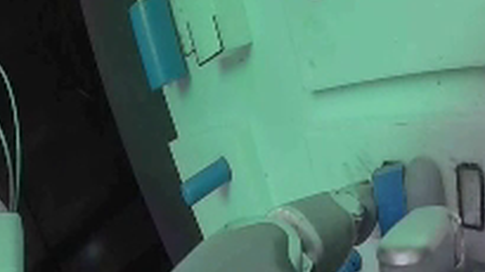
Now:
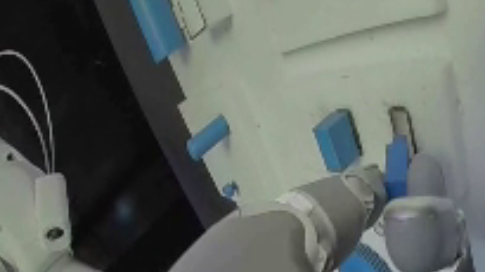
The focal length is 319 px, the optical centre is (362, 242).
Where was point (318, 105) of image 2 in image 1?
[357, 155]
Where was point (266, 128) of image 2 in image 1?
[277, 178]
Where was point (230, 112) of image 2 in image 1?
[234, 155]
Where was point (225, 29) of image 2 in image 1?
[241, 59]
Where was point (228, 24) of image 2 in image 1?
[245, 54]
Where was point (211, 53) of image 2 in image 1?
[218, 86]
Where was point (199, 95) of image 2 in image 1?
[196, 134]
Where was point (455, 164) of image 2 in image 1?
out of view
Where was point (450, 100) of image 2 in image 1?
out of view
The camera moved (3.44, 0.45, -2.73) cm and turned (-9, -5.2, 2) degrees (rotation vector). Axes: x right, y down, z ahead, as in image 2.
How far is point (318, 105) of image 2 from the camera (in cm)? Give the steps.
In image 1: (357, 155)
Lens distortion: too large to triangulate
Estimated depth ≈ 17.0 cm
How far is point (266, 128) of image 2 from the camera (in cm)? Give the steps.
In image 1: (277, 178)
Lens distortion: too large to triangulate
Estimated depth ≈ 23.6 cm
